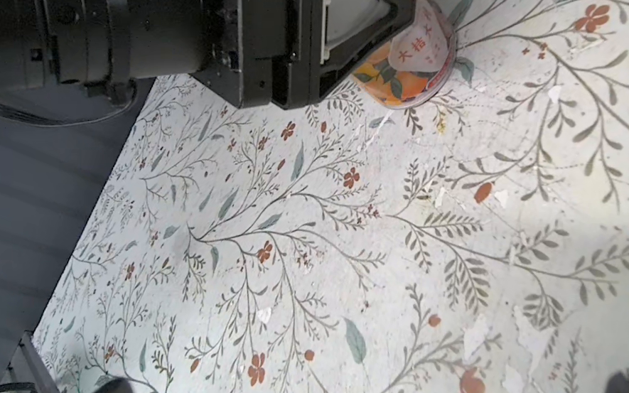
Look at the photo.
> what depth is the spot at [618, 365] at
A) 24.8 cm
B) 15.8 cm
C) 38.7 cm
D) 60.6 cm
B
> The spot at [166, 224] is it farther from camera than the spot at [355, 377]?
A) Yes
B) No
A
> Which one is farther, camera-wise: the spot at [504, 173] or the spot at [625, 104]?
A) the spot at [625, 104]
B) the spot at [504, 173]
B
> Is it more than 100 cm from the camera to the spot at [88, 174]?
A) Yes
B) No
B
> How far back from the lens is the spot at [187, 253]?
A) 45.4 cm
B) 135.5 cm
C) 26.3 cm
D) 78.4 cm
A
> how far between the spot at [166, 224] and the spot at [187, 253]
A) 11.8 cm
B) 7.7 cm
B
